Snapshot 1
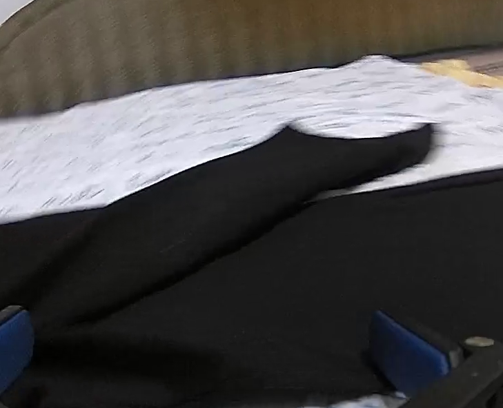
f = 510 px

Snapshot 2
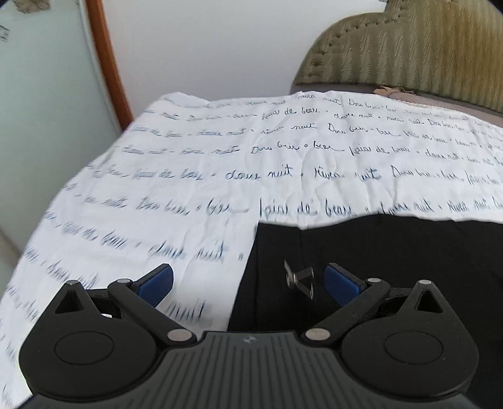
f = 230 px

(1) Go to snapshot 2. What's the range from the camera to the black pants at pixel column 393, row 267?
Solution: About 19.1 cm from the camera.
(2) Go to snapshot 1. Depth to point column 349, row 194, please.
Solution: Roughly 25.1 cm from the viewpoint.
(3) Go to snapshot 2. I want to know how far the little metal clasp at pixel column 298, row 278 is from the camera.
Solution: It's roughly 19.6 cm from the lens.
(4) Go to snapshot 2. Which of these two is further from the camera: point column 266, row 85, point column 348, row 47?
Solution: The more distant is point column 266, row 85.
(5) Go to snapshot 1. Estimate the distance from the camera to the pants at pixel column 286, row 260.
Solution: About 19.8 cm from the camera.
